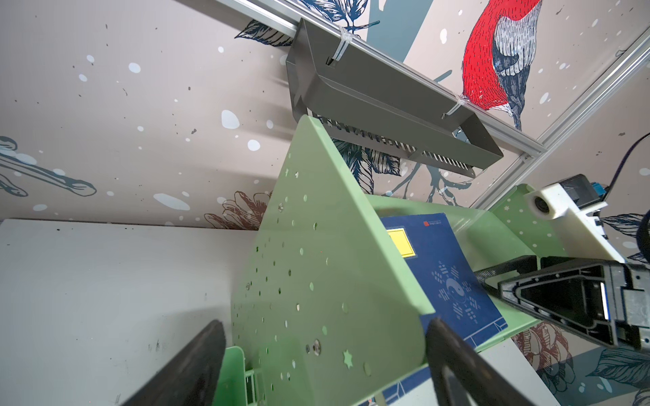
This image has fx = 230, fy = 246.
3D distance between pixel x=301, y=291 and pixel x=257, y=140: 12.9 inches
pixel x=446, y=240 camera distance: 11.1 inches
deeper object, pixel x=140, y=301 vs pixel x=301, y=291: pixel x=140, y=301
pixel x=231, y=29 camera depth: 12.7 inches
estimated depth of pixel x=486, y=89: 20.7 inches
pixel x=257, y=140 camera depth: 17.4 inches
